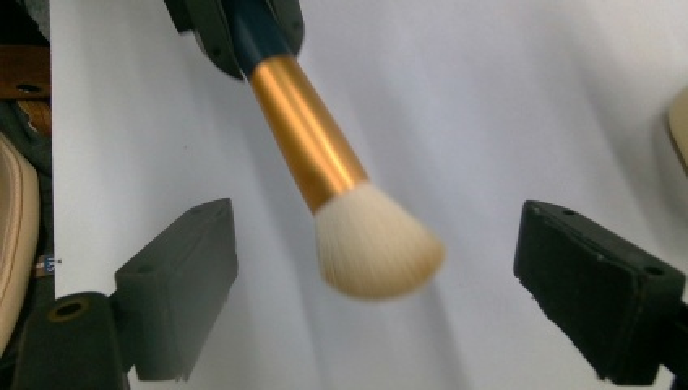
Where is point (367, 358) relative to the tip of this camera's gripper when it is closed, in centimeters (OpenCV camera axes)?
(0.1, 6.3, 3.7)

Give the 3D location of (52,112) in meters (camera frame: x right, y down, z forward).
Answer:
(-0.147, -0.041, 0.177)

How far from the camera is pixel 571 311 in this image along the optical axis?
79 millimetres

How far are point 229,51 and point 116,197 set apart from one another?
0.102 meters

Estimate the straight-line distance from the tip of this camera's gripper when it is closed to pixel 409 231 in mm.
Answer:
20

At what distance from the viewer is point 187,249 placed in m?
0.072

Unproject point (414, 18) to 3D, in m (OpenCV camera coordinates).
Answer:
(0.038, -0.094, 0.187)

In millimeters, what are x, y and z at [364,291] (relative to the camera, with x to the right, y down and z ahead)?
(5, 26, 93)

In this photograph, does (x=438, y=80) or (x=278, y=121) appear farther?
(x=438, y=80)

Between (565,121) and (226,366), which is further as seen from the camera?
(565,121)

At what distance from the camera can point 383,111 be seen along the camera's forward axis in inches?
6.91

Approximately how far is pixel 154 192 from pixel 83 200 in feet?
0.113

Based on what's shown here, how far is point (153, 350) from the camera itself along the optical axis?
6.5 centimetres

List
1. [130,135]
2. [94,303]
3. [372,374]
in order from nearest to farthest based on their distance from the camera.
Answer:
[94,303], [372,374], [130,135]

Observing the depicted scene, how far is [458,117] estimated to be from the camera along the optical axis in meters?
0.174

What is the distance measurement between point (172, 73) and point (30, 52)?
253mm

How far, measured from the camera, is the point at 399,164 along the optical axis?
0.169 m

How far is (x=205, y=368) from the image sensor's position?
0.491 feet

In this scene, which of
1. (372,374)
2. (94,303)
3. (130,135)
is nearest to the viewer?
(94,303)

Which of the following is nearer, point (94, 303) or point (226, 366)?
point (94, 303)

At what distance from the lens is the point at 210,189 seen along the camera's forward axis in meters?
0.167

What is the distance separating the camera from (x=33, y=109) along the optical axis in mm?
267

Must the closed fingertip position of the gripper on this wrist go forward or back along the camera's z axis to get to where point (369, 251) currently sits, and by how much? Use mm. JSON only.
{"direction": "back", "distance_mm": 21}

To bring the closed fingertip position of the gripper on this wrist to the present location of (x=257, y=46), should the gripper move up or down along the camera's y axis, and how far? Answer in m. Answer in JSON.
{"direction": "up", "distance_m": 0.052}

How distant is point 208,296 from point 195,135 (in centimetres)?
11.5

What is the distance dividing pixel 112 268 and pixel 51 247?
4.45 inches

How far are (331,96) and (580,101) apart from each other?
0.125 metres
